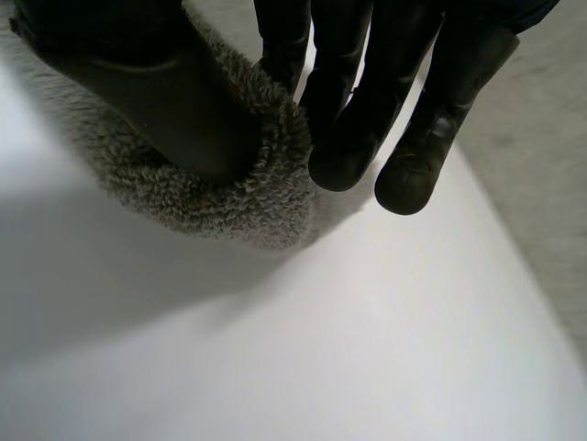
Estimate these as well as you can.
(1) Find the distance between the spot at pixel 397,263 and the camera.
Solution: 299 mm or so.
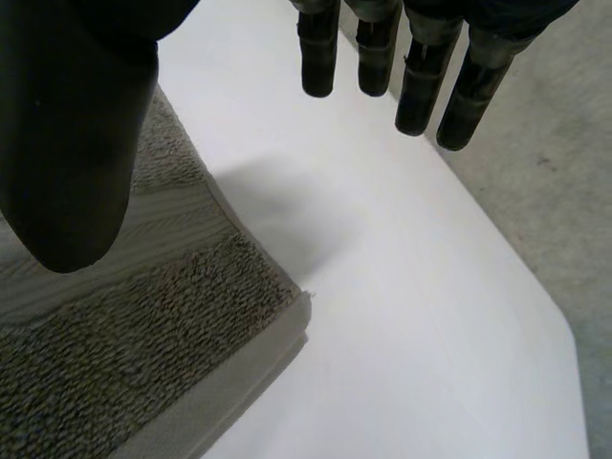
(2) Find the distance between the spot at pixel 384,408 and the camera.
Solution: 222 mm or so.
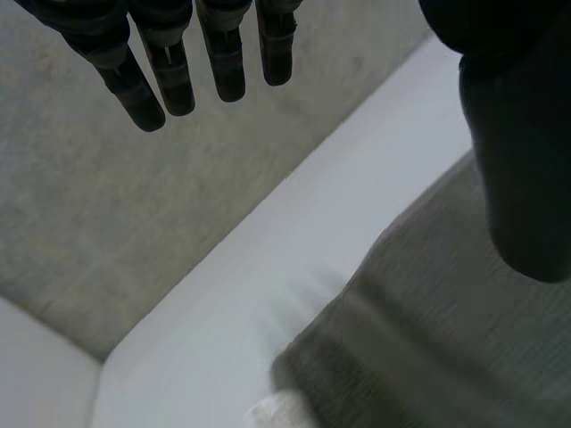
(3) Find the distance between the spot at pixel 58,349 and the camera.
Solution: 575 mm or so.
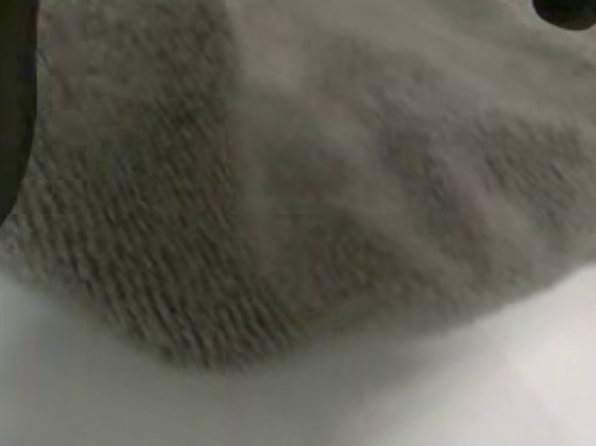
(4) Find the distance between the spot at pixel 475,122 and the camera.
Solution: 261 mm or so.
